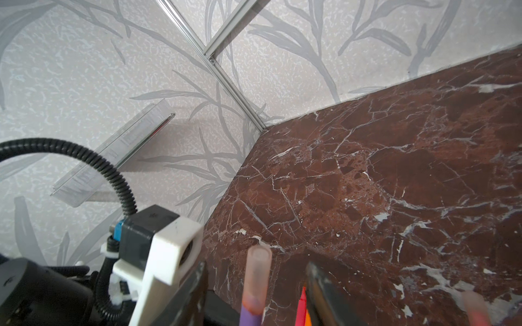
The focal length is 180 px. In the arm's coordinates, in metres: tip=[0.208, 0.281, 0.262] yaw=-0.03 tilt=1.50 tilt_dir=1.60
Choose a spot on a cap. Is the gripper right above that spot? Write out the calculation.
Cap: at (255, 276)
Going straight down, the gripper lands: below the picture
Error right in the picture: about -0.010 m
Error up in the picture: about 0.007 m
Picture right, in the arm's axes = (cos(yaw), sin(yaw)) = (cos(-0.03), sin(-0.03)) = (1.000, -0.030)
Picture up, in the arm's axes = (-sin(yaw), cos(yaw)) = (0.030, 1.000)
Move = error right * picture right + error up * picture up = -0.010 * (1.000, -0.030) + 0.007 * (0.030, 1.000) = (-0.010, 0.007) m
Goal = tip + move = (0.208, 0.281) + (-0.010, 0.007) = (0.198, 0.288) m
Distance to move = sqrt((-0.010)^2 + 0.007^2) = 0.012 m
Lined up (within 0.02 m)? 0.012 < 0.02, so yes
